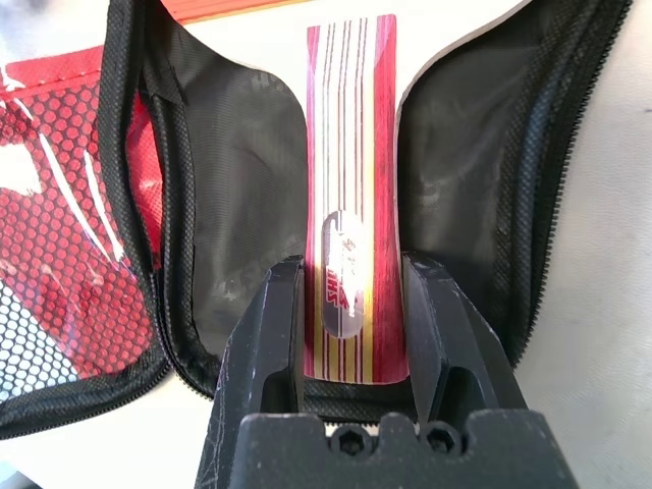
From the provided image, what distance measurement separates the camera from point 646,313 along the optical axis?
0.400 feet

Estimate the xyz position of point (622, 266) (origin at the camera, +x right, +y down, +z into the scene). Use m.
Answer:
(0.094, 0.007, 0.123)

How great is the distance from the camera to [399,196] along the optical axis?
0.130 meters

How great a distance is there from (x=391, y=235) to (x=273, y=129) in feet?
0.201

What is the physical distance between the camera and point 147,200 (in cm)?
15.5

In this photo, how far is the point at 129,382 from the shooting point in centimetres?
16.5

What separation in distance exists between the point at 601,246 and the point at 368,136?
3.21 inches

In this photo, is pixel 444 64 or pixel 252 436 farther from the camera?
pixel 444 64

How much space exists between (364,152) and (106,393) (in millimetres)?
147

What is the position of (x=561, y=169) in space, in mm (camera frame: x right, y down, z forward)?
(73, -23, 120)

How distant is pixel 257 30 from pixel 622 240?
0.136 meters

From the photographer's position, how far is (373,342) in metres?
0.111

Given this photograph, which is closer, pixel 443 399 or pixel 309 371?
pixel 443 399

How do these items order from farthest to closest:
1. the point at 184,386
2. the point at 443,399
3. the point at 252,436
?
the point at 184,386, the point at 443,399, the point at 252,436

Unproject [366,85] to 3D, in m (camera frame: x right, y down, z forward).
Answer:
(0.013, -0.045, 0.112)

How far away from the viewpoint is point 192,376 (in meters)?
0.153

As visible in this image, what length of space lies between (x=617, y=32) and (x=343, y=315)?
0.377ft

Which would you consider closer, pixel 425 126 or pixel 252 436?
pixel 252 436

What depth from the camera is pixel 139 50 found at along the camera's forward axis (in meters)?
0.148

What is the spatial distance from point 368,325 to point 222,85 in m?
0.103

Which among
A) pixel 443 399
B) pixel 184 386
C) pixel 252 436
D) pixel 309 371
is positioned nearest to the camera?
pixel 252 436

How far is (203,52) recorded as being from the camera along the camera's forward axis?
14.8 cm

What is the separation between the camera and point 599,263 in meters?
0.124
